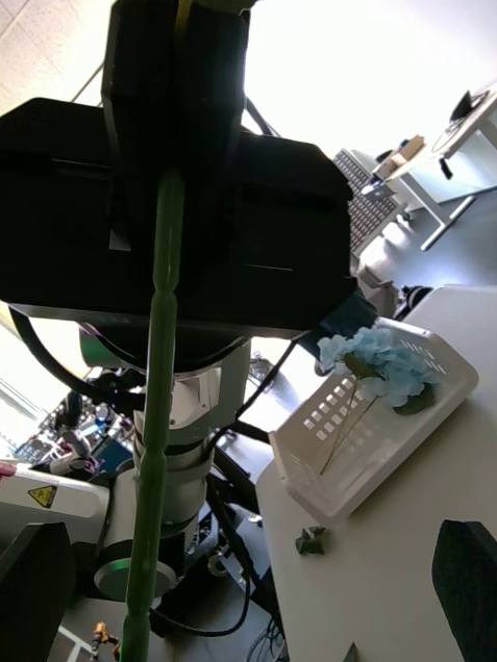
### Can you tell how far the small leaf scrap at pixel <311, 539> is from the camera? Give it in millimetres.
about 714 mm

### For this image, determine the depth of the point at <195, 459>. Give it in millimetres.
about 373 mm

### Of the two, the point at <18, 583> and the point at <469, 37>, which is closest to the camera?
the point at <18, 583>

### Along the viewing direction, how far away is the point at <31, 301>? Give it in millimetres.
about 115 mm

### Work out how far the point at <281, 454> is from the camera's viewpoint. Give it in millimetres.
about 815 mm

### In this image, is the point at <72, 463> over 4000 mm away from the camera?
no

